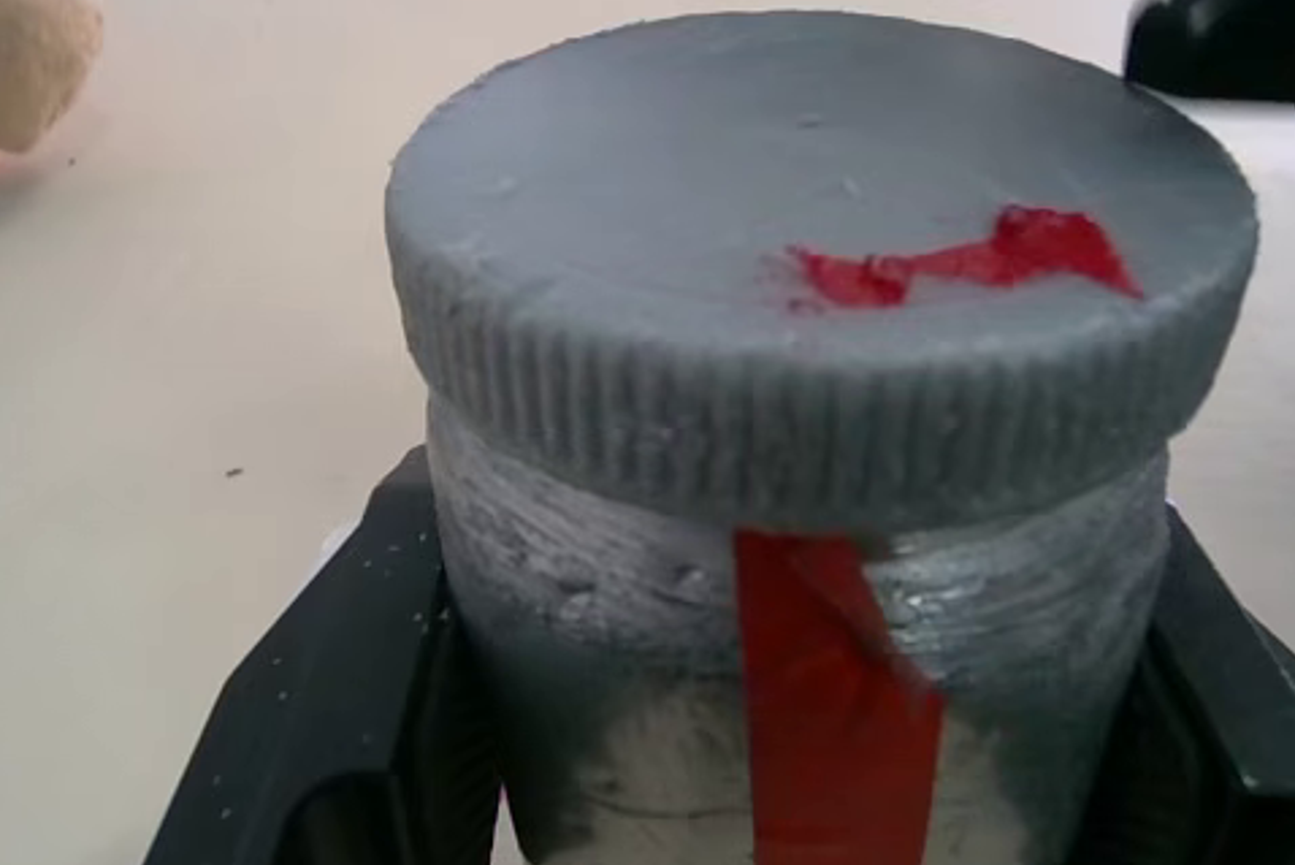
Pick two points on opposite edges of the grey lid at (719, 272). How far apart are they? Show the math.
Actual size ~ 4.6 cm
Endpoints: (394, 272), (1247, 272)
Size in the image = 1247 - 394 = 853 px
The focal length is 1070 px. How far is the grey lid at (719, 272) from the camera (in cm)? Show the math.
Depth = focal length * actual size / size in the image = 1070 * 4.6 / 853 = 5.8 cm
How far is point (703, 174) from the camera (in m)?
0.061
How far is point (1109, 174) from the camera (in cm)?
6.2
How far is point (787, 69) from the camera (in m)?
0.072
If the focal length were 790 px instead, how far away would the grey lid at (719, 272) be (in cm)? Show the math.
Depth = focal length * actual size / size in the image = 790 * 4.6 / 853 = 4.3 cm
